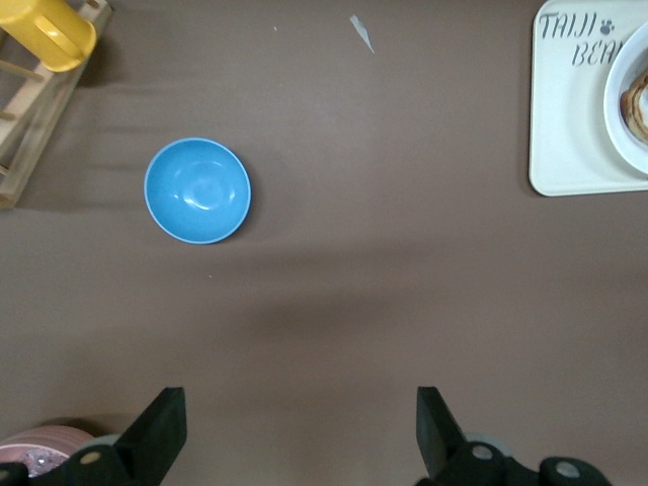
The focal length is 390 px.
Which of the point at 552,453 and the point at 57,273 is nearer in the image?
the point at 57,273

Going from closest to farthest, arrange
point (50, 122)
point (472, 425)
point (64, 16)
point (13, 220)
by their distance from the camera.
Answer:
point (64, 16), point (50, 122), point (13, 220), point (472, 425)

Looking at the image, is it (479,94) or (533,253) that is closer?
(479,94)

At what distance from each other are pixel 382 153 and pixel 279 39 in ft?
0.667

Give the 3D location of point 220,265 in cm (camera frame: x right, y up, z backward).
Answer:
(-15.5, -2.7, -56.7)

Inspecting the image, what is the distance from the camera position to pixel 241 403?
0.605 m

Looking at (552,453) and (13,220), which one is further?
(552,453)

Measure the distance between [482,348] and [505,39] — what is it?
0.449m

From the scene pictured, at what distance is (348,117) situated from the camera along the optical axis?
1.772ft

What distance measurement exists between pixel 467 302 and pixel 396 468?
0.981ft

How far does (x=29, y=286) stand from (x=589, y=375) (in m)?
0.866

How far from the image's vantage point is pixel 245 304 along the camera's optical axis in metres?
0.578

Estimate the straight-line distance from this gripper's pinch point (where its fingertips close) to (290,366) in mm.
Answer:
452

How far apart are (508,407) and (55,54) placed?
0.785 m

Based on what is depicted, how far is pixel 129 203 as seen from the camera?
0.546 m

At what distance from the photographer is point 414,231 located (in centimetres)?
57.2

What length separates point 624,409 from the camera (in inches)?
25.17

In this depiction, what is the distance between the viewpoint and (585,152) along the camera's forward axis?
564 mm

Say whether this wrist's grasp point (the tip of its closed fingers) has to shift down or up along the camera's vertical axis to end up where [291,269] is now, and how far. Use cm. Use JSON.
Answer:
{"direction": "up", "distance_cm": 3.0}

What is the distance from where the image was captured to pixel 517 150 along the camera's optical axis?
55.9 centimetres

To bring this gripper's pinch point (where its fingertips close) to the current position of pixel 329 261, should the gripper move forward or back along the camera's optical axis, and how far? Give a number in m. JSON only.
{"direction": "forward", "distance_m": 0.409}

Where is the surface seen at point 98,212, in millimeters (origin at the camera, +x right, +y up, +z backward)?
(-320, 49, -546)

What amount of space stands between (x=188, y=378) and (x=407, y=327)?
0.341 meters

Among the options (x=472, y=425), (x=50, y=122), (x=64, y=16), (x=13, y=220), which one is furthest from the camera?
(x=472, y=425)

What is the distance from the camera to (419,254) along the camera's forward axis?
57.8 cm

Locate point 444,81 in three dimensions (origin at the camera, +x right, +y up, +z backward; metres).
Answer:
(0.162, 0.229, -0.538)

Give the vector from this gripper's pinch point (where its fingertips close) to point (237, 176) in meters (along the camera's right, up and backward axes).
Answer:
(-0.109, 0.156, -0.358)
